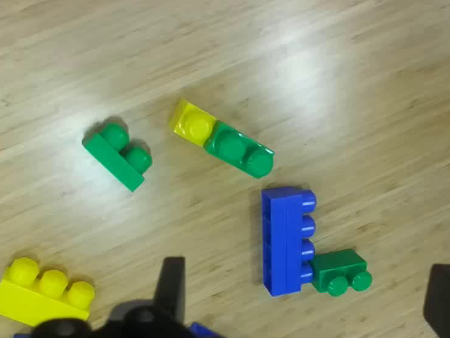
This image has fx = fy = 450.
<question>Pick the item nearer the photo's right edge: the small green brick at <341, 272> or the yellow brick at <29, 299>?</question>
<answer>the small green brick</answer>
<question>To push the yellow brick at <29, 299> toward the small green brick at <341, 272>, should I put my hand on the left or right side of the yellow brick at <29, 299>, as seen from the camera?</question>
<answer>left</answer>
